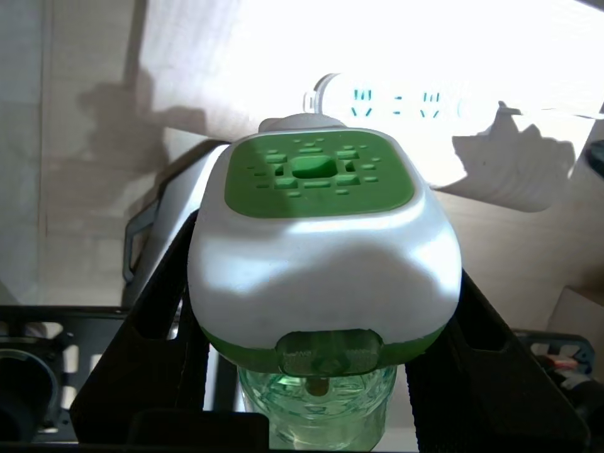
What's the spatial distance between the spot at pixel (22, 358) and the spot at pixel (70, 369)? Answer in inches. Around 2.0 inches, point to point.
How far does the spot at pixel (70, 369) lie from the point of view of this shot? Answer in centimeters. Its depth is about 40.1 centimeters.
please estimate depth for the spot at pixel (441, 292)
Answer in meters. Its depth is about 0.081 meters.
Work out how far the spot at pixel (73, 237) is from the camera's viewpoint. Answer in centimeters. I'd estimate 110.1 centimeters.
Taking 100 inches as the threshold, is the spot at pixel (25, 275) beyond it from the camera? Nope.
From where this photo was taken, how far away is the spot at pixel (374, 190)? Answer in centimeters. It's roughly 8.4 centimeters from the lens.
